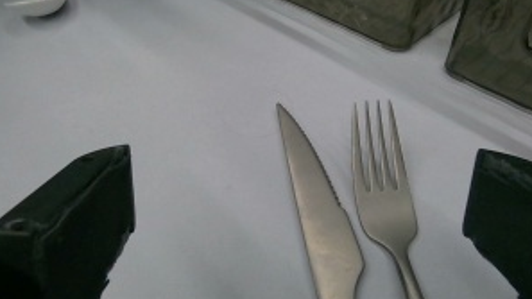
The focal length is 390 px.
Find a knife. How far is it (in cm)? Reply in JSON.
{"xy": [334, 255], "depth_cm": 15.3}
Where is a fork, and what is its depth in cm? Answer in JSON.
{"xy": [382, 192], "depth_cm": 17.0}
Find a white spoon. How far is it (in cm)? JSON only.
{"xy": [42, 0], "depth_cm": 30.9}
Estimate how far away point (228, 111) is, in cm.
21.6
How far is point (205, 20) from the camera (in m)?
0.286
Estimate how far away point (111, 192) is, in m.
0.079
